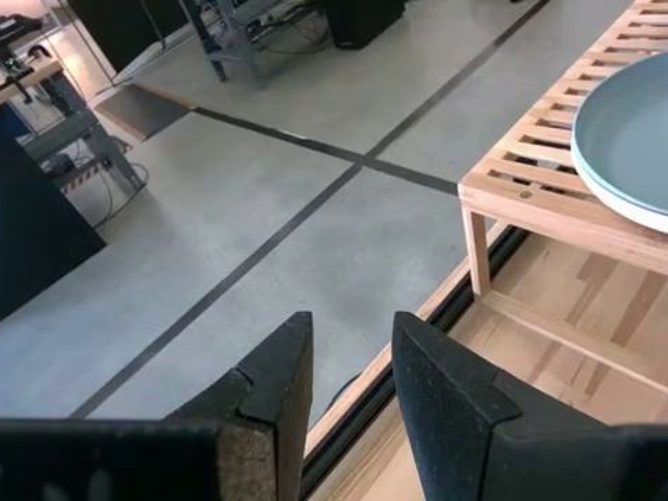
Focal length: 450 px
The blue plate at (x=665, y=141), relative to the gripper: left side or right side?
right
tcp to the blue plate at (x=665, y=141) along the approach axis, how far
Use cm. Roughly is fine.
23
in gripper-cam coordinates, is the blue plate at (x=665, y=141) an up move or a down move?
up
